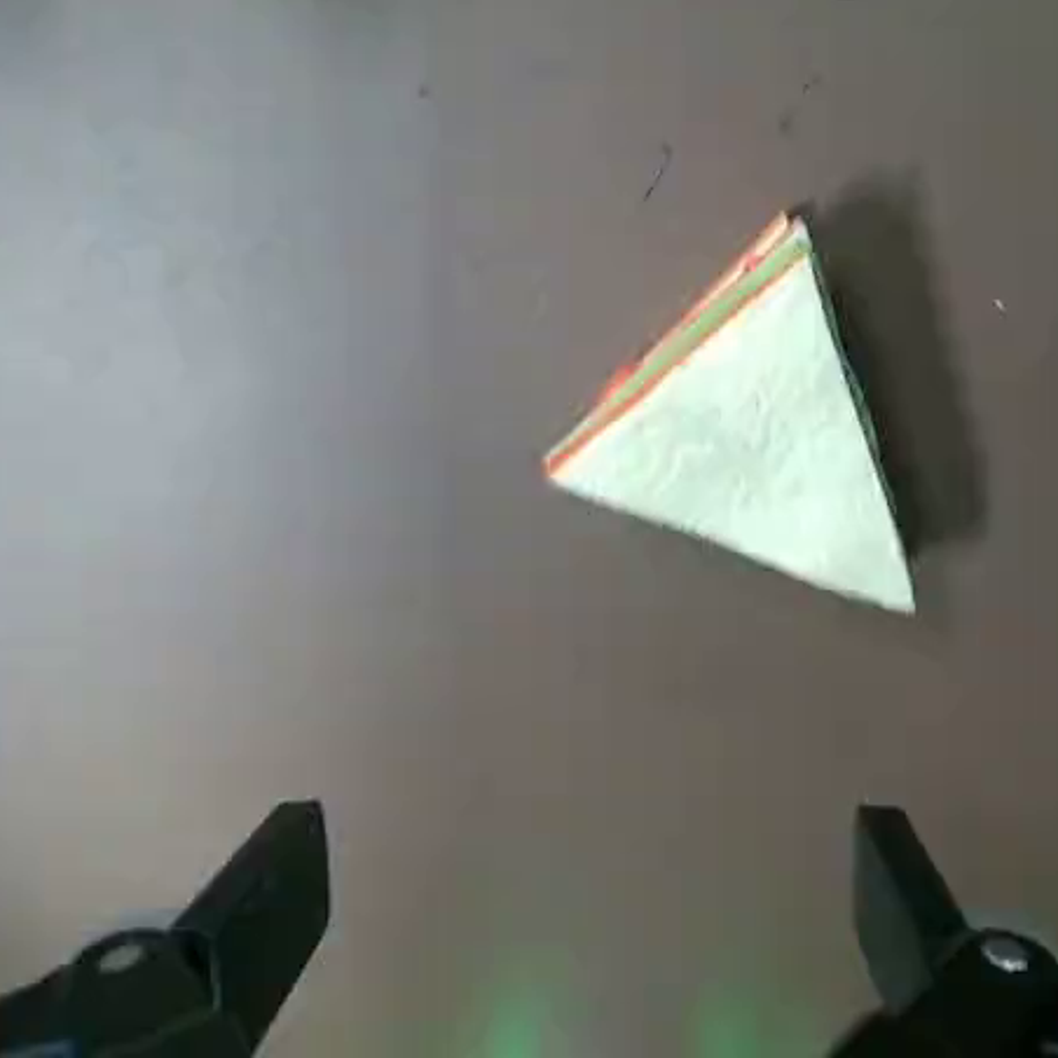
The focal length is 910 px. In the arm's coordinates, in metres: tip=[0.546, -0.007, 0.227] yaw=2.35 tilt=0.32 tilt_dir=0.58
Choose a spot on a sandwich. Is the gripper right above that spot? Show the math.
Sandwich: at (738, 427)
Where the gripper would land: (655, 448)
Offset right in the image ≈ 0.028 m
Offset up in the image ≈ 0.008 m
Image right, in the arm's axes = (cos(yaw), sin(yaw)) = (cos(2.35), sin(2.35)) = (-0.703, 0.711)
Image up, in the arm's axes = (-sin(yaw), cos(yaw)) = (-0.711, -0.703)
Move = offset right × image right + offset up × image up = 0.028 × (-0.703, 0.711) + 0.008 × (-0.711, -0.703) = (-0.025, 0.014) m
Target = tip + move = (0.546, -0.007) + (-0.025, 0.014) = (0.521, 0.007) m
Length of the move = √((-0.025)² + 0.014²) = 0.029 m
Lined up (within 0.02 m)? 0.029 ≥ 0.02, so no
